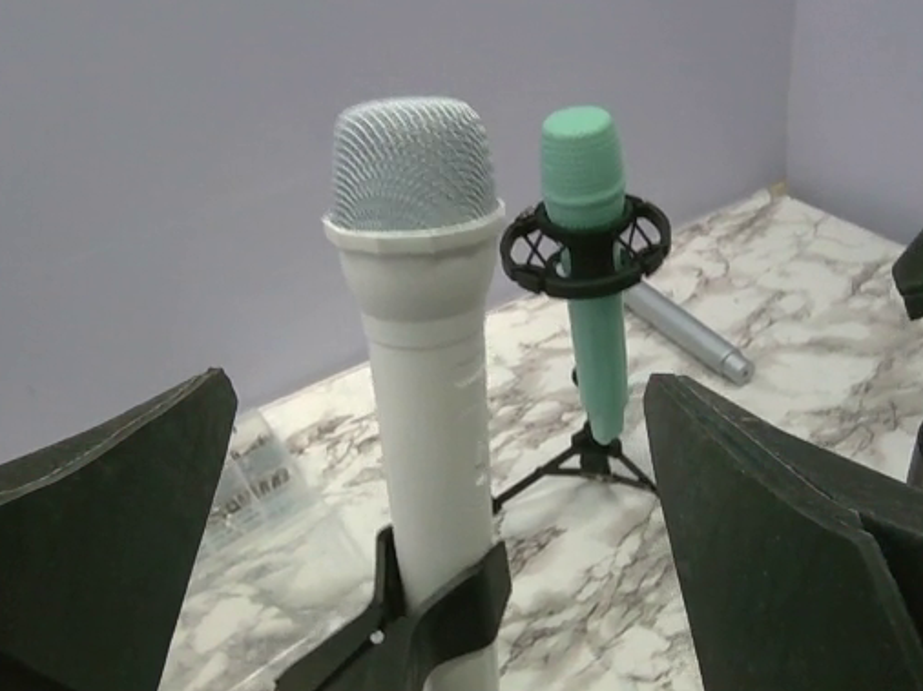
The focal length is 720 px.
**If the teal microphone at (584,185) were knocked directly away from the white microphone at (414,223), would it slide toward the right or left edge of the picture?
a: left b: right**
b

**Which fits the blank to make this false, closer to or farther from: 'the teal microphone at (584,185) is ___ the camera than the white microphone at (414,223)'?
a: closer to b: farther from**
a

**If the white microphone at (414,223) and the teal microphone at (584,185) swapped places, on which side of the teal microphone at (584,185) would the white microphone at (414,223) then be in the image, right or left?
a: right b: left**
a

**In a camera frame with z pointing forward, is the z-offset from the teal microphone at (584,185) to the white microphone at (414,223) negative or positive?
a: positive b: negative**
b

